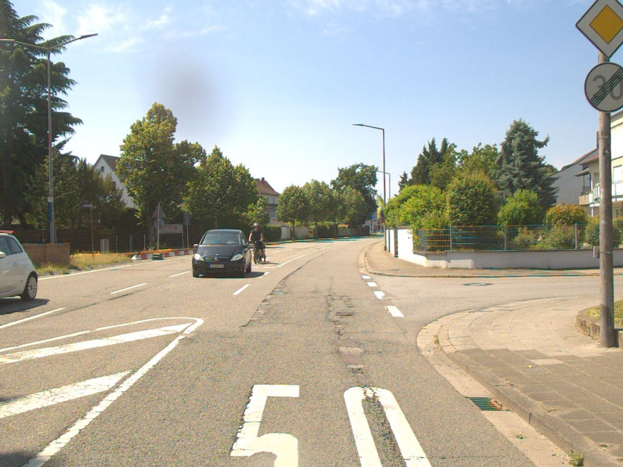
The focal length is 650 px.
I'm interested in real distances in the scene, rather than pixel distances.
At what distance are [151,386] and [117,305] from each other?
770 centimetres

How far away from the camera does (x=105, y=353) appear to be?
833 cm

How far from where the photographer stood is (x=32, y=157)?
45608 millimetres

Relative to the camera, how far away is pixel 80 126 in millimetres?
47957

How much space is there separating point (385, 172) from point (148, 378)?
135 ft

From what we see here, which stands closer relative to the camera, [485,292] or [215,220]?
[485,292]

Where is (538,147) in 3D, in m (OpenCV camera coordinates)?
(24.64, -8.91, 71.13)

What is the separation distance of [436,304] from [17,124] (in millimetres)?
37222

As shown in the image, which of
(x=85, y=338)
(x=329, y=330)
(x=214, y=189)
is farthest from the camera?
(x=214, y=189)

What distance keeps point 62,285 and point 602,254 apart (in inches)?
713

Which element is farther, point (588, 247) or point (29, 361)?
point (588, 247)

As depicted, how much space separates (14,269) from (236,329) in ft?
19.4

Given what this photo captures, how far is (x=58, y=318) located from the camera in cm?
1169

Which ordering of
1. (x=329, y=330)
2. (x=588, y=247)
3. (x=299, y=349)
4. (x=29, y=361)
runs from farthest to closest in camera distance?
(x=588, y=247), (x=329, y=330), (x=299, y=349), (x=29, y=361)

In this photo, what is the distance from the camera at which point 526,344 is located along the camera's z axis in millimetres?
8567

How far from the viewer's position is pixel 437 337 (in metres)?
9.95

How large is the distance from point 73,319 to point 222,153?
53236mm

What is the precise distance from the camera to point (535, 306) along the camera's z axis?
12445mm

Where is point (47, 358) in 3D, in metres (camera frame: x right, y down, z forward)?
(-3.26, 1.47, 8.05)

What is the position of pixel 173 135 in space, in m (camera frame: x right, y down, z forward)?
(-10.38, -6.98, 48.87)

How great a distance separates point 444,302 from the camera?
13885 mm

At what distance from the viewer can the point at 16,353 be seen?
27.0 feet

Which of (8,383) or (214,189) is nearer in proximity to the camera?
(8,383)
